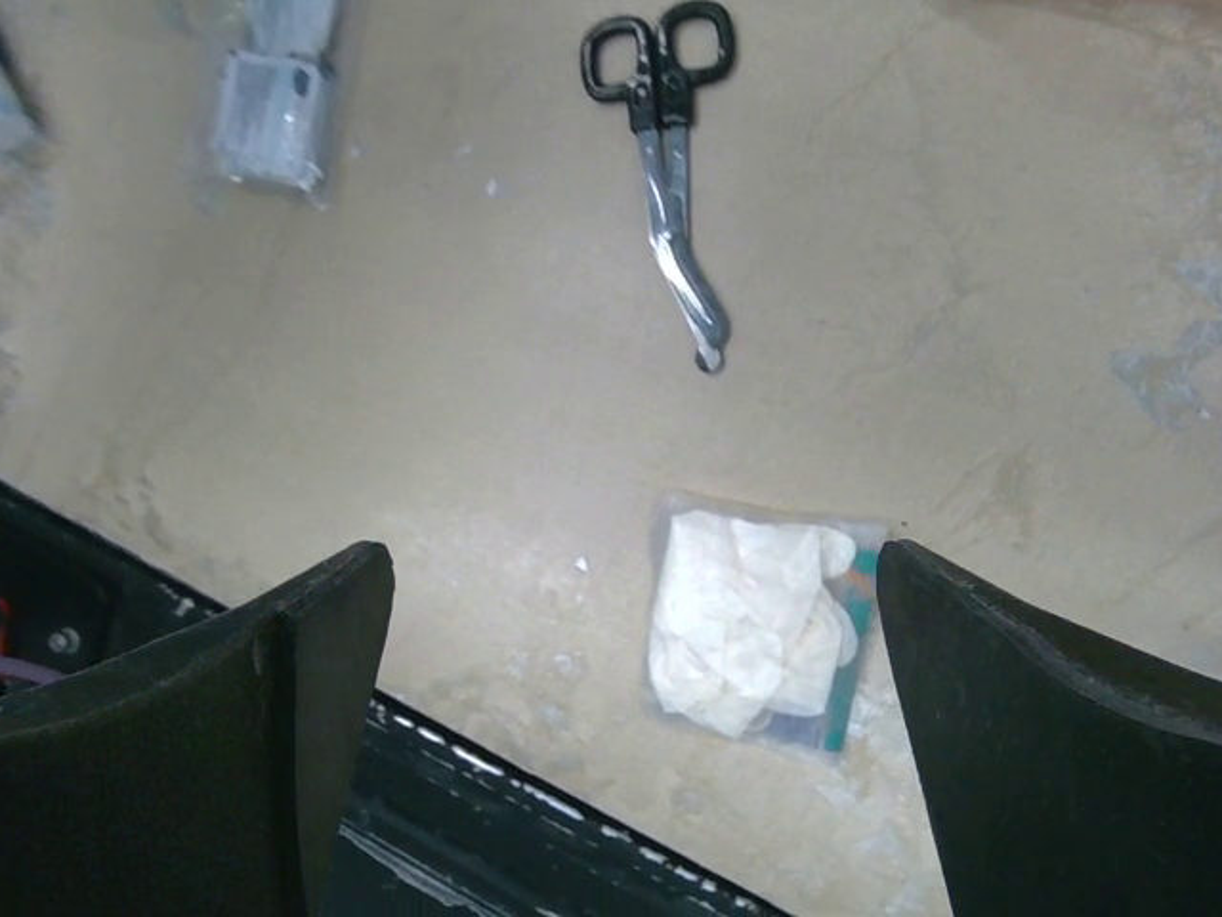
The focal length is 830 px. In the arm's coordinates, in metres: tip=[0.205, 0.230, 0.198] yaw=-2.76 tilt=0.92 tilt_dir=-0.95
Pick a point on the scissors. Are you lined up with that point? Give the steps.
Scissors: pixel (657, 90)
Spot straight below the gripper: (779, 504)
Gap right in the image ~ -0.047 m
Gap up in the image ~ 0.164 m
Image right, in the arm's axes = (cos(yaw), sin(yaw)) = (cos(-2.76), sin(-2.76)) = (-0.928, -0.372)
Image up, in the arm's axes = (-sin(yaw), cos(yaw)) = (0.372, -0.928)
Move = gap right * image right + gap up * image up = -0.047 * (-0.928, -0.372) + 0.164 * (0.372, -0.928) = (0.105, -0.135) m
Goal = tip + move = (0.205, 0.230) + (0.105, -0.135) = (0.310, 0.095) m
Distance to move = sqrt(0.105**2 + (-0.135)**2) = 0.171 m
Lined up (within 0.02 m)? 0.171 >= 0.02, so no
